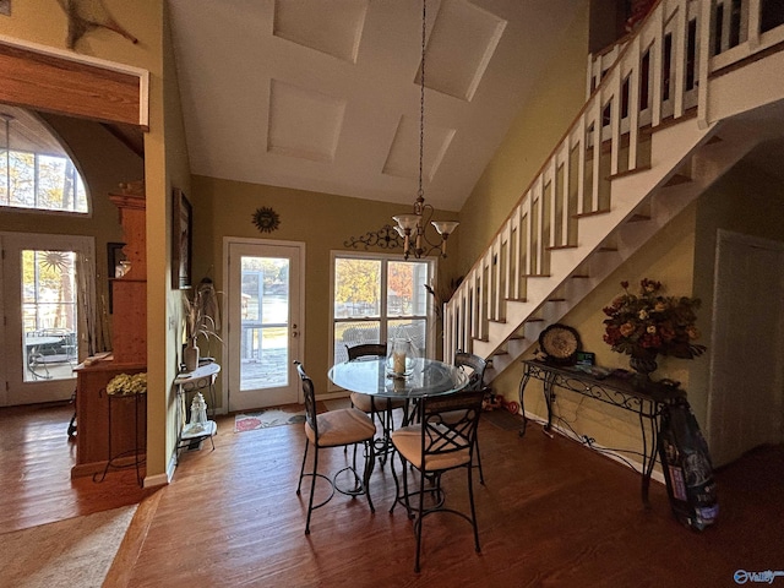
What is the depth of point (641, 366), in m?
2.523
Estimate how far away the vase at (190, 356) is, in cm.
295.9
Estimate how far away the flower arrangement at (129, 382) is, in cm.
254.1
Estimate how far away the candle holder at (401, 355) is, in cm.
261.0
